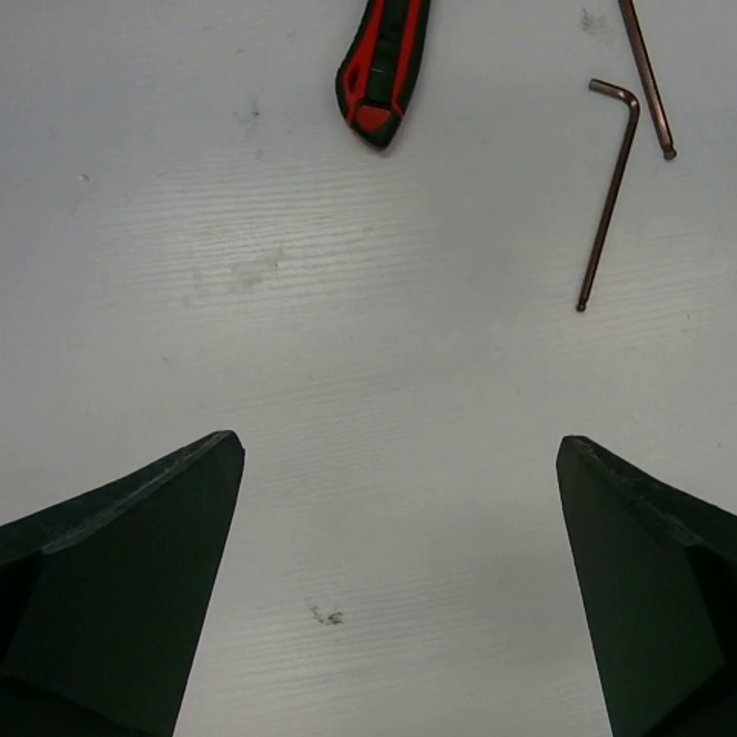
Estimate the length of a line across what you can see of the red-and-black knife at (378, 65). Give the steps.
Actual span ≈ 3.6 cm
Edge pixels: (348, 56), (415, 78)
Span in the image = √((415 − 348)² + (78 − 56)²) = 71 px
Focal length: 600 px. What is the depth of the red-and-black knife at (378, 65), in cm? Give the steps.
Distance from the camera = focal length × actual span ÷ span in the image = 600 × 3.6 ÷ 71 = 30.4 cm
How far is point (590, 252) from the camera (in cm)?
33.0
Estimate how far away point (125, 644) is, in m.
0.094
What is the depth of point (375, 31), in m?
0.307
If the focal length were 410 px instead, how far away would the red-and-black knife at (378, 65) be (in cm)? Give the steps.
Distance from the camera = focal length × actual span ÷ span in the image = 410 × 3.6 ÷ 71 = 20.8 cm
